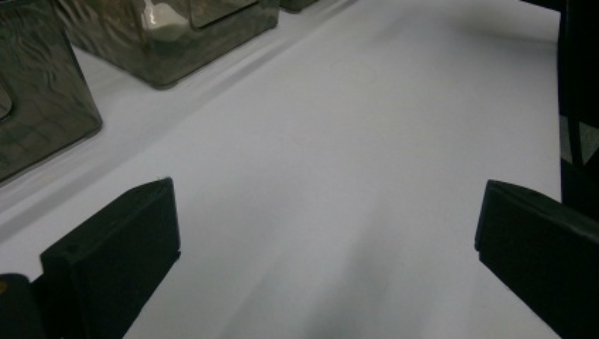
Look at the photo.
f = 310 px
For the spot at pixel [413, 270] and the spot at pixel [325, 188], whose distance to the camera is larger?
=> spot at pixel [325, 188]
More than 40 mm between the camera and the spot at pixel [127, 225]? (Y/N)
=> Y
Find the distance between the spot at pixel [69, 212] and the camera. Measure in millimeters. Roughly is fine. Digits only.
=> 152
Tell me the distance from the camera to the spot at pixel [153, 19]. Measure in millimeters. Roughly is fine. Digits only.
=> 183
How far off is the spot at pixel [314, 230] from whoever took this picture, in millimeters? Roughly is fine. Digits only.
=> 163
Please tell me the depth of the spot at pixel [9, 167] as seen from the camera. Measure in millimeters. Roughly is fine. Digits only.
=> 154
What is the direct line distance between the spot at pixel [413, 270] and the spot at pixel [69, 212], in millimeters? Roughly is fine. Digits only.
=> 175
